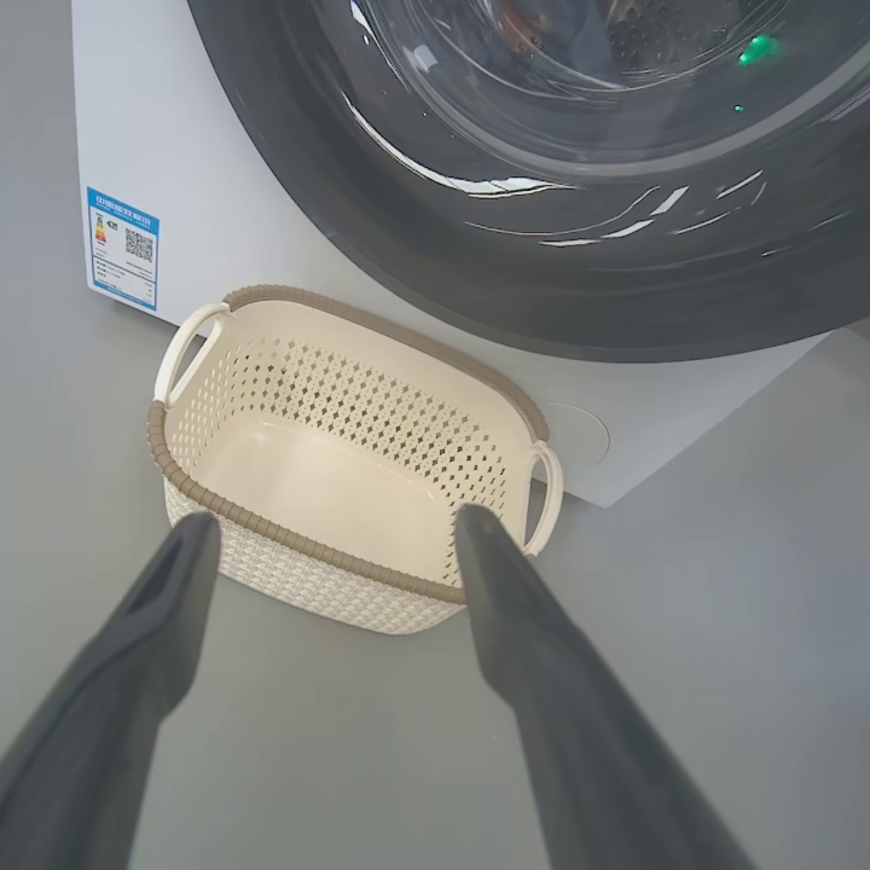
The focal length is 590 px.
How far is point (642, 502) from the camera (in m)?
0.641
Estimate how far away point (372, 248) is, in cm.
40.6
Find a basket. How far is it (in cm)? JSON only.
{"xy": [335, 430], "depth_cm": 54.6}
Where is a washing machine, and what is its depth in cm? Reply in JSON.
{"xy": [625, 189], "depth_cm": 35.5}
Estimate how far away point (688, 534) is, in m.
0.634
